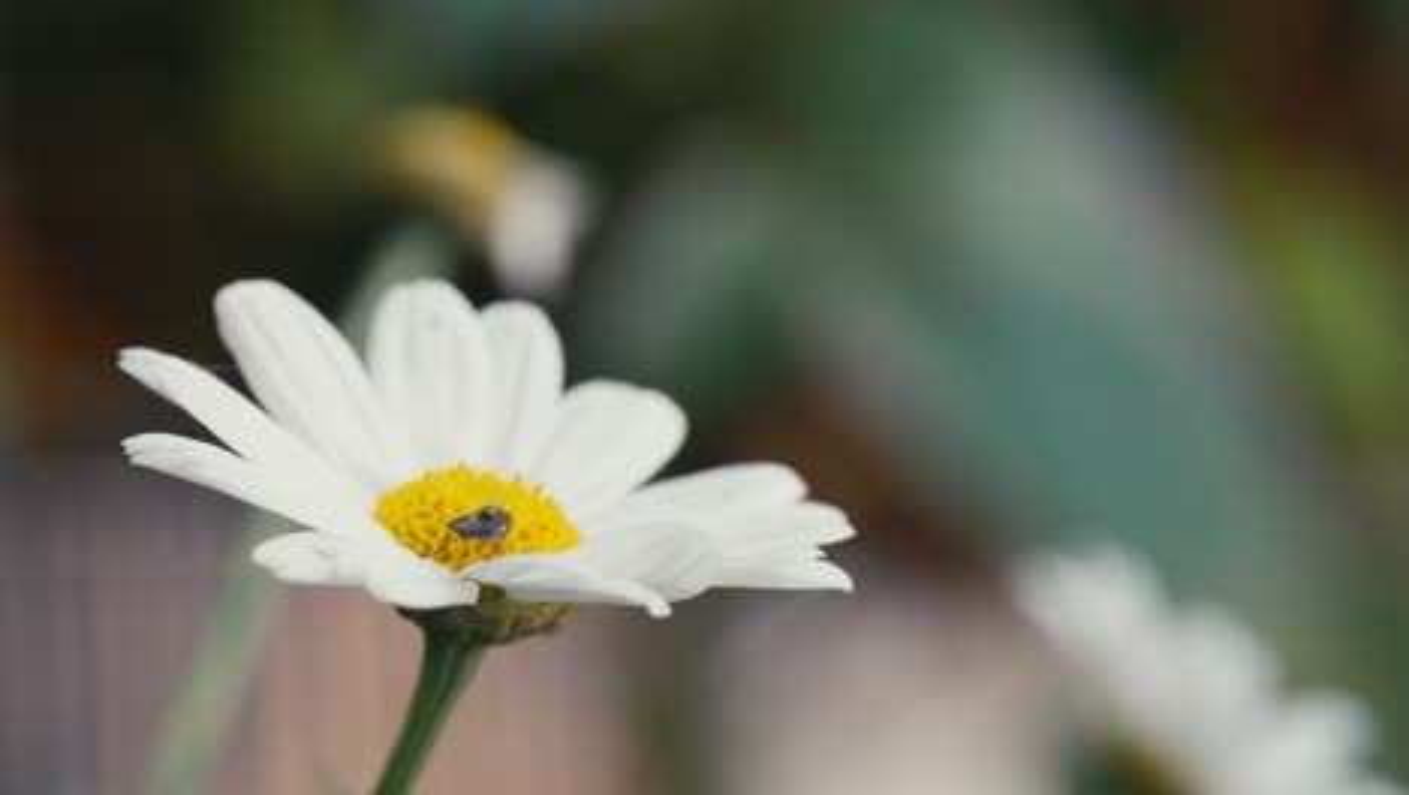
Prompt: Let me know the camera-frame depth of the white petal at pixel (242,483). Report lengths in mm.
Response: Roughly 201 mm

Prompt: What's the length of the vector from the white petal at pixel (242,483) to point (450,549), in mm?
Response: Roughly 22 mm

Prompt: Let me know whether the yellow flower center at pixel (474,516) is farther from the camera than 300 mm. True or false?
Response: False

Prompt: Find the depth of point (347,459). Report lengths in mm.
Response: Roughly 223 mm

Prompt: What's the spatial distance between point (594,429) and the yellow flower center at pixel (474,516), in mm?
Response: Roughly 21 mm

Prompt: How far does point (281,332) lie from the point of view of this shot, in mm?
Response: Roughly 222 mm

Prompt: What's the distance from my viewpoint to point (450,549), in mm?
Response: Roughly 220 mm

